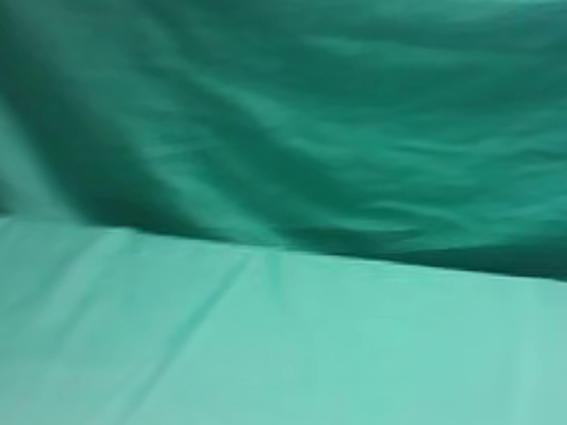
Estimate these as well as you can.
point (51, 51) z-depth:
0.81 m
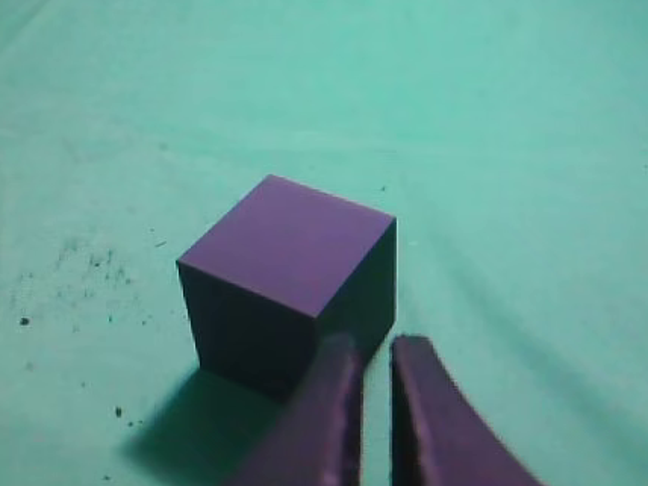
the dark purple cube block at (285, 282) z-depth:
0.24 m
